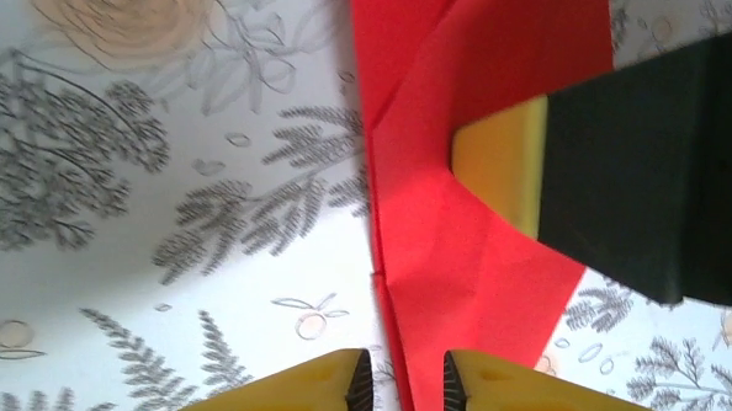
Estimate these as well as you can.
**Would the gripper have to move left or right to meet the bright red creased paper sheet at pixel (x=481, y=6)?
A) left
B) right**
B)

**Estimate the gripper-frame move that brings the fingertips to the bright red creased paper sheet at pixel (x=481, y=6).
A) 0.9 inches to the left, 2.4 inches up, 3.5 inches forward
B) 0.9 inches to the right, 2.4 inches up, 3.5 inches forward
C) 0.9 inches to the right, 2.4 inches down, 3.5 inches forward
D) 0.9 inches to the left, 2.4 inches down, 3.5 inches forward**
B)

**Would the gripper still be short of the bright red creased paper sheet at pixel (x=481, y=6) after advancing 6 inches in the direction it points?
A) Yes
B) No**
B)

